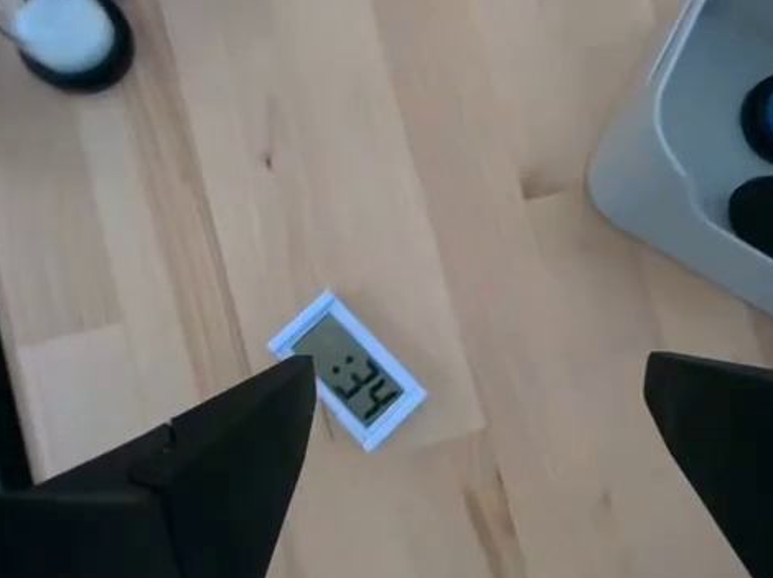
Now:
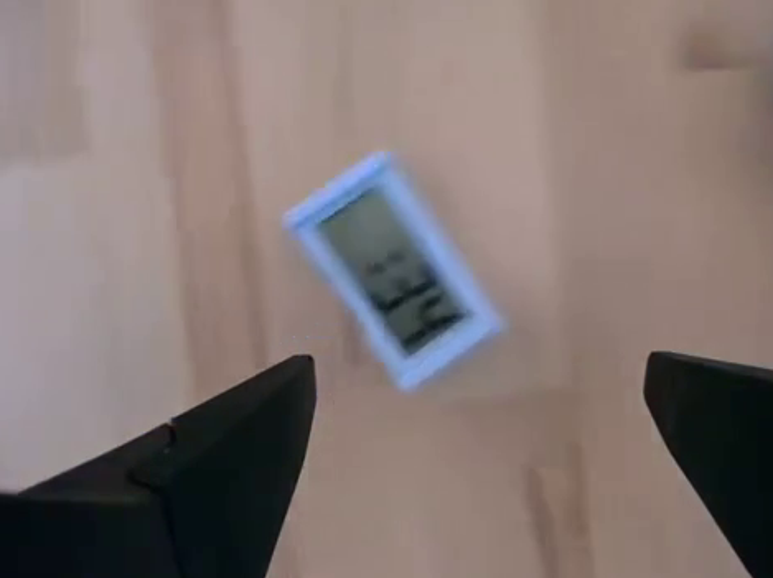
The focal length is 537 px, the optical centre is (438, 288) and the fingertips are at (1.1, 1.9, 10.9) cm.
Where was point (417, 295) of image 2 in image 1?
[367, 383]
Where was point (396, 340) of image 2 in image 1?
[358, 416]
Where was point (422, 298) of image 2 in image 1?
[371, 385]
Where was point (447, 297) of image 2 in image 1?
[387, 381]
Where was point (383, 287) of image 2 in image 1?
[342, 381]
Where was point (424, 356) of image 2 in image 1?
[379, 424]
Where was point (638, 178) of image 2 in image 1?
[506, 278]
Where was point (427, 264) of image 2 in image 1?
[370, 361]
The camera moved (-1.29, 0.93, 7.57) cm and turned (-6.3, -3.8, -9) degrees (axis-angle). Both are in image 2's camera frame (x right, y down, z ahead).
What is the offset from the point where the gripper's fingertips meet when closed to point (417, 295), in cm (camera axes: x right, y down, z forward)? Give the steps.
Match in image 1: (367, 383)
Lens distortion: small
Without the rotation = (367, 383) rotated by (6.3, 3.8, 9) degrees = (394, 314)
Disparity in x = 394 - 417 = -23 px
Pixels from centre = 394 - 438 = -44 px
Depth = (focal length * move right - pixels from centre * move ahead) / disparity = (537 * (-1.29) - (-44) * 7.57) / (-23) = (-692.73 - (-333.08)) / (-23) = -359.65 / (-23) = 15.6 cm
Right of the camera = (x - centre x) * depth / focal length = (417 - 438) * 15.6 / 537 = -0.6 cm
Down from the camera = (y - centre y) * depth / focal length = (295 - 288) * 15.6 / 537 = 0.2 cm
Offset = (right, down, depth) - fingertips = (-0.6, 0.2, 15.6) - (1.1, 1.9, 10.9) = (-1.7, -1.7, 4.7) cm
Is that point where the fingertips would close? no
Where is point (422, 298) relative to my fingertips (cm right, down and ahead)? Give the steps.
Match in image 1: (371, 385)
Lens distortion: small
Without the rotation = (371, 385) rotated by (6.3, 3.8, 9) degrees = (398, 316)
Disparity in x = 398 - 422 = -24 px
Pixels from centre = 398 - 438 = -40 px
Depth = (focal length * move right - pixels from centre * move ahead) / disparity = (537 * (-1.29) - (-40) * 7.57) / (-24) = (-692.73 - (-302.8)) / (-24) = -389.93 / (-24) = 16.2 cm
Right of the camera = (x - centre x) * depth / focal length = (422 - 438) * 16.2 / 537 = -0.5 cm
Down from the camera = (y - centre y) * depth / focal length = (298 - 288) * 16.2 / 537 = 0.3 cm
Offset = (right, down, depth) - fingertips = (-0.5, 0.3, 16.2) - (1.1, 1.9, 10.9) = (-1.6, -1.6, 5.3) cm
Is that point where the fingertips would close? no
